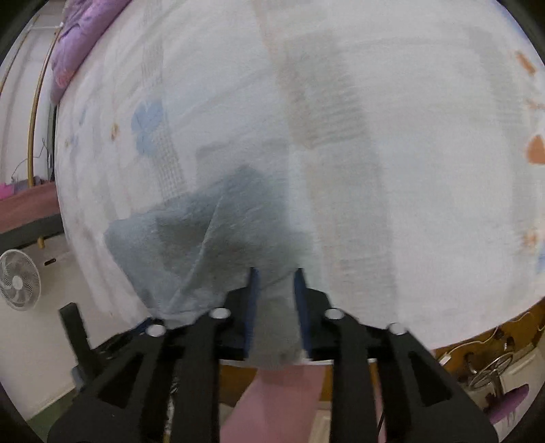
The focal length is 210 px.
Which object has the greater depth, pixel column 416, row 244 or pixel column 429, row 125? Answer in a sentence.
My answer is pixel column 416, row 244.
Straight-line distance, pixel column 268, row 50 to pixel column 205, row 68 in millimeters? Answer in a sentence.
They're about 76 mm apart.
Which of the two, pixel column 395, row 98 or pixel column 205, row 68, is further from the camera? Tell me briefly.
Farther: pixel column 205, row 68
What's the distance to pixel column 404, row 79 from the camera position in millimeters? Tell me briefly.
Looks like 124 mm.
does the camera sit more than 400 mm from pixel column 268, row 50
Nope
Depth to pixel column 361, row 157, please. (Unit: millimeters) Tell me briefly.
Close to 160 mm.
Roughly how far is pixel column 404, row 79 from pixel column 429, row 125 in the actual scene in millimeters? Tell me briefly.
Looks like 46 mm.
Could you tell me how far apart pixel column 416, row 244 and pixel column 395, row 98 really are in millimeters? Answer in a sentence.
I'd say 128 mm.
